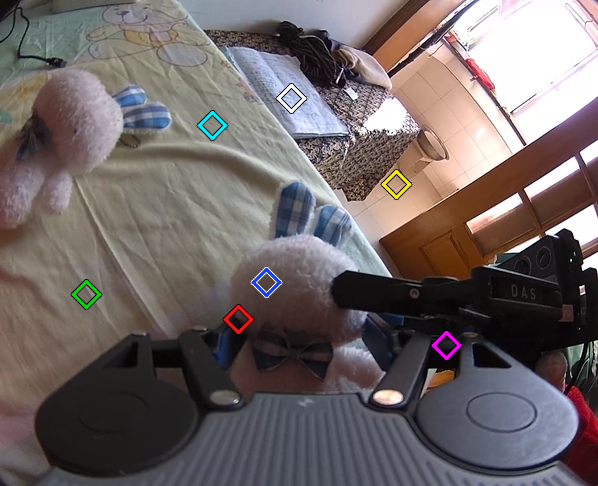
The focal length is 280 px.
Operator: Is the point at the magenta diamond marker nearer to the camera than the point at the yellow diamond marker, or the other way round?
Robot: the point at the magenta diamond marker
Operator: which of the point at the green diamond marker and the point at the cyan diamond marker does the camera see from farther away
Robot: the point at the cyan diamond marker
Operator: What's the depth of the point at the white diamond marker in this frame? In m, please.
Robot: about 0.528 meters
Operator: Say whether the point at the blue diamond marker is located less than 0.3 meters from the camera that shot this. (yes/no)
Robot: yes
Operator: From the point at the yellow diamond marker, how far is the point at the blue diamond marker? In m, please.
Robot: about 2.046 meters
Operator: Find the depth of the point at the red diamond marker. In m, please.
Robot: about 0.121 meters
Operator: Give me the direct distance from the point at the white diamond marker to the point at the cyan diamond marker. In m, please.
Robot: about 0.359 meters
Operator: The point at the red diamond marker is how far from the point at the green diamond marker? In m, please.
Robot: about 0.106 meters
